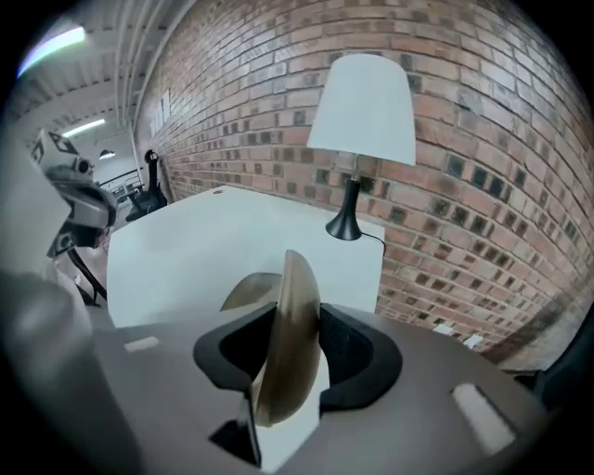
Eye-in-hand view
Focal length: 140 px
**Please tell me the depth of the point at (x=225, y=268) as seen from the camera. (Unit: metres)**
It's roughly 0.244 m from the lens.

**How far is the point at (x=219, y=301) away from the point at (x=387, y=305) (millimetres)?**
Estimated: 644 mm.

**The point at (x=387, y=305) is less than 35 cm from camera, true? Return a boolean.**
false

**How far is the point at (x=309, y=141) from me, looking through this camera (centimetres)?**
The point at (x=309, y=141) sits about 23.4 cm away.

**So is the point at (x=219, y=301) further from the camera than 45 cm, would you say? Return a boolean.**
false

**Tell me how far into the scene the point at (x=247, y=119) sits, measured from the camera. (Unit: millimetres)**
Its depth is about 456 mm.

